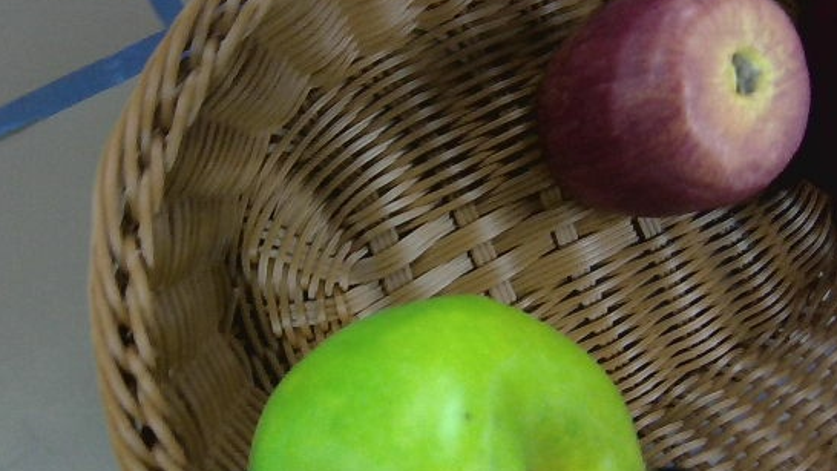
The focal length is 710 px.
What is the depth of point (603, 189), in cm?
22.8
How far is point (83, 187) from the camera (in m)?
0.243
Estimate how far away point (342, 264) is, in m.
0.247
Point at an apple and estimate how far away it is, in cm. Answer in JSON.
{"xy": [446, 456], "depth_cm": 12.5}
